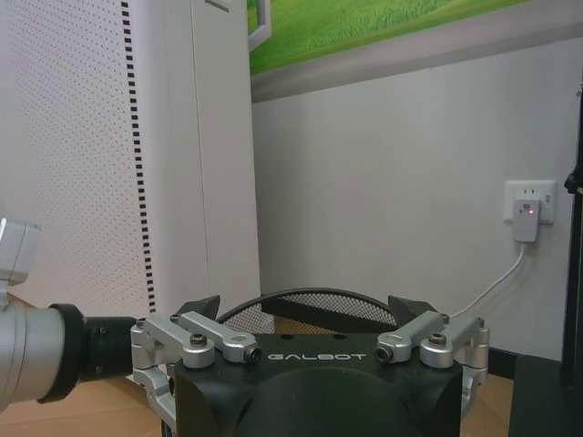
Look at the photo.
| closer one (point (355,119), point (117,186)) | point (117,186) |
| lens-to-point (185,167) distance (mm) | 678 |
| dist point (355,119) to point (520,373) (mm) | 661 |
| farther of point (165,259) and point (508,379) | point (508,379) |
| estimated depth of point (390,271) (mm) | 932 |
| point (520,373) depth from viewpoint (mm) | 656 |
